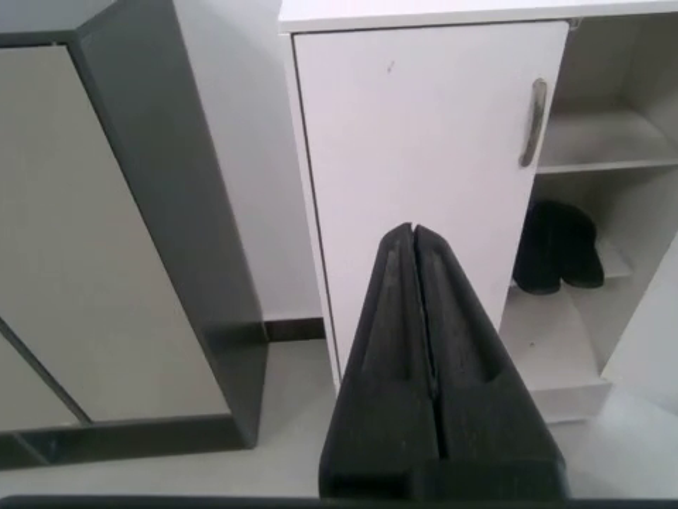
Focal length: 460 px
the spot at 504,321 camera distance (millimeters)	940
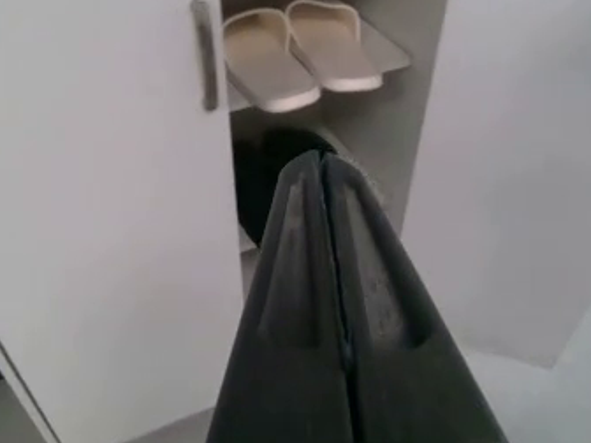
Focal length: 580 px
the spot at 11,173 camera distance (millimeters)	454
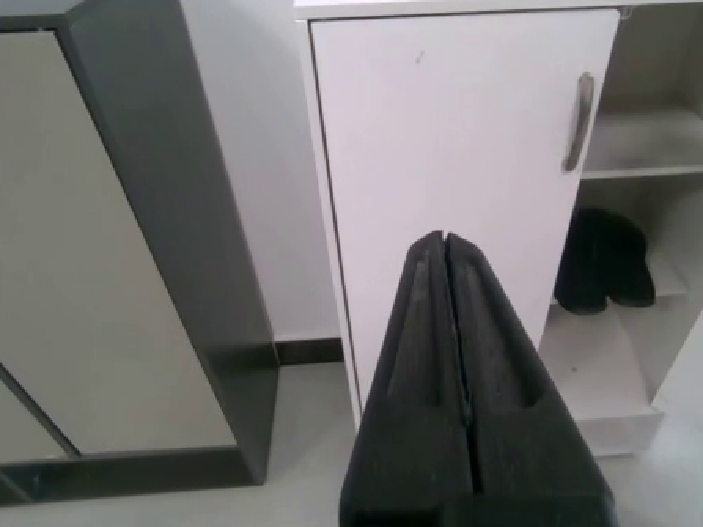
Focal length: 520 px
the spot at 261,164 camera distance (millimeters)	847
